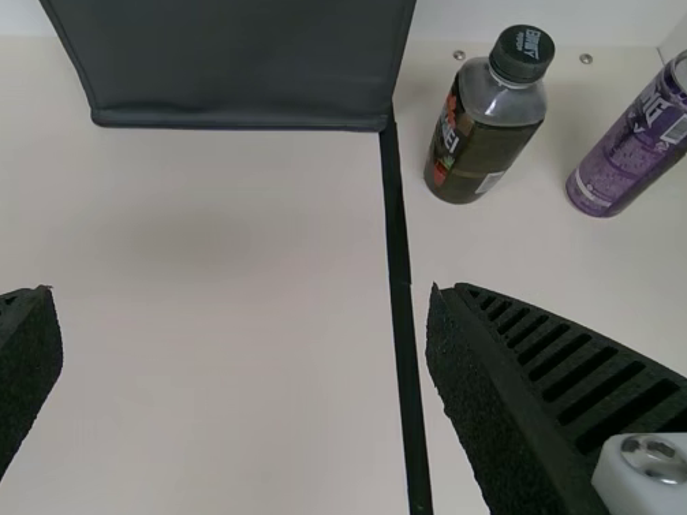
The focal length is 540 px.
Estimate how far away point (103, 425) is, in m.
0.418
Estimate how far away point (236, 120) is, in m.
0.536
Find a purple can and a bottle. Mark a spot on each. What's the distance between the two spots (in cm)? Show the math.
Purple can: at (643, 137), depth: about 41.6 cm
Bottle: at (486, 122), depth: about 40.4 cm
Offset in the image plane: about 12.9 cm
Depth offset = 41.6 - 40.4 = 1.2 cm
Distance = sqrt(offset in the image plane^2 + depth offset^2) = sqrt(12.9^2 + 1.2^2) = 13.0 cm
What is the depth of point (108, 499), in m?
0.396
